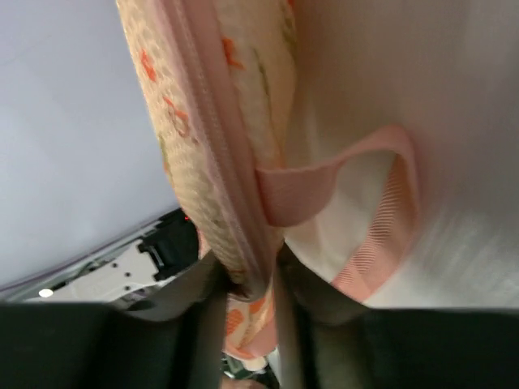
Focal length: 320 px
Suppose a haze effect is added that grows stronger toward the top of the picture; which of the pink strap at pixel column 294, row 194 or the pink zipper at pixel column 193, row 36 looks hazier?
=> the pink zipper
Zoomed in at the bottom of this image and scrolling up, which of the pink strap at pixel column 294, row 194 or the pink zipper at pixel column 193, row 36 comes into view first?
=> the pink strap
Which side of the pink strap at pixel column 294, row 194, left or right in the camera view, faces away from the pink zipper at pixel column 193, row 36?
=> right
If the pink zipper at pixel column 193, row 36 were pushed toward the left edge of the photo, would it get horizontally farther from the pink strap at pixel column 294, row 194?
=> yes
